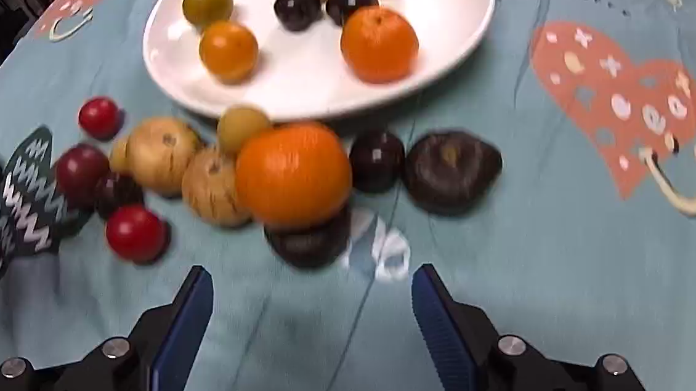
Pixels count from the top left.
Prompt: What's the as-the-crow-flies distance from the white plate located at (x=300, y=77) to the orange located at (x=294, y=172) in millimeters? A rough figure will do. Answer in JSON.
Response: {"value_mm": 112}

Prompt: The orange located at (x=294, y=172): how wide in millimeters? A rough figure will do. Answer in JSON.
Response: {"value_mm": 45}

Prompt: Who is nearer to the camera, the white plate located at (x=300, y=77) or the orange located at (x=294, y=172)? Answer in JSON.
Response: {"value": "orange"}

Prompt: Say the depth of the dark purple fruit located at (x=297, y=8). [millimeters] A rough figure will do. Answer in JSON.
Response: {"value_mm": 238}

